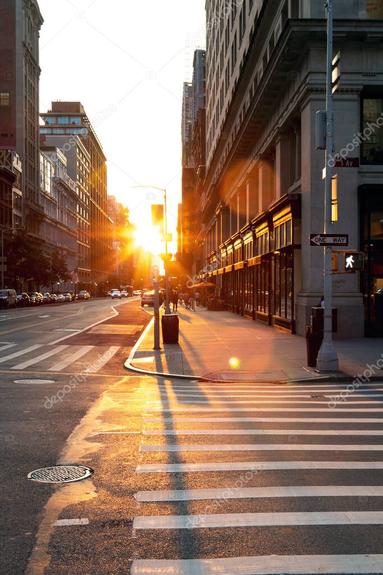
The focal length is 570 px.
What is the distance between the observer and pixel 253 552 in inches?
181

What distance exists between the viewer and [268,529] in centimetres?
504

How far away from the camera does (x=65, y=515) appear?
5395 mm

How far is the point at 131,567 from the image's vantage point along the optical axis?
438 centimetres

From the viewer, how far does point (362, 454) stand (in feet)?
24.4

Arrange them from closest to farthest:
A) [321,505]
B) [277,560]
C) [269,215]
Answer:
[277,560] → [321,505] → [269,215]

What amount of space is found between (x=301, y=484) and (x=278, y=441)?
1.86m

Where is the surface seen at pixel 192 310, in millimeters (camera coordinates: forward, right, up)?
(55250, 82, -2229)

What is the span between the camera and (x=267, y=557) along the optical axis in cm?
450

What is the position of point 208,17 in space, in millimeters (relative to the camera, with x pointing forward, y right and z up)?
(77000, 2235, 36372)

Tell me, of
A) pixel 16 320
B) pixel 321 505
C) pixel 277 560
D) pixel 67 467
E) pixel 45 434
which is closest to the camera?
pixel 277 560

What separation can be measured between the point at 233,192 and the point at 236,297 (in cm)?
897

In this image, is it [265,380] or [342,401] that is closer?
[342,401]

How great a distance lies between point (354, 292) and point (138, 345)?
29.4ft

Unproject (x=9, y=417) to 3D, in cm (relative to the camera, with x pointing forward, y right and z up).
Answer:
(969, -308, -220)

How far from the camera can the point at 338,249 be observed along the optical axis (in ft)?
76.1

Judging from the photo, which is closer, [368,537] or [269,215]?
[368,537]

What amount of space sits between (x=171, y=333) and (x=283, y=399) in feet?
37.1

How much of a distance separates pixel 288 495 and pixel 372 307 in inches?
736

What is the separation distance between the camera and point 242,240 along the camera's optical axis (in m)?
42.3

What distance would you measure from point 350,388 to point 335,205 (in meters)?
5.08

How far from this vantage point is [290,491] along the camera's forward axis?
603 cm

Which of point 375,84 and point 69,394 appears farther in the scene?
point 375,84
